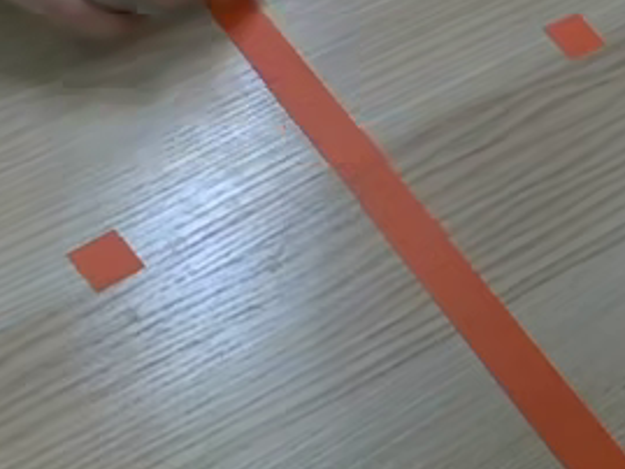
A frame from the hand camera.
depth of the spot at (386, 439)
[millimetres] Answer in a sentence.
The camera sees the spot at (386, 439) at a depth of 293 millimetres.
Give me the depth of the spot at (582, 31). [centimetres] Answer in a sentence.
In this image, the depth of the spot at (582, 31) is roughly 38.5 centimetres.
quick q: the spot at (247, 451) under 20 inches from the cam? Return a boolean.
true
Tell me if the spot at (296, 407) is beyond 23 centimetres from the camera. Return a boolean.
true
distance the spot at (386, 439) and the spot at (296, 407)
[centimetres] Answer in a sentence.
The vector from the spot at (386, 439) to the spot at (296, 407) has a length of 3.1 centimetres.
